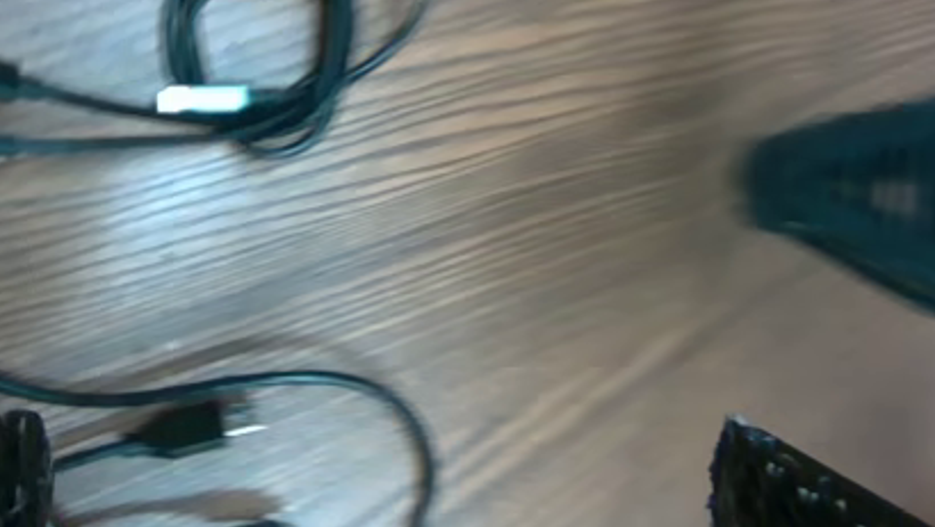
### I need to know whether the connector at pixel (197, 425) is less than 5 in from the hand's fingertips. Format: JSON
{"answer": false}

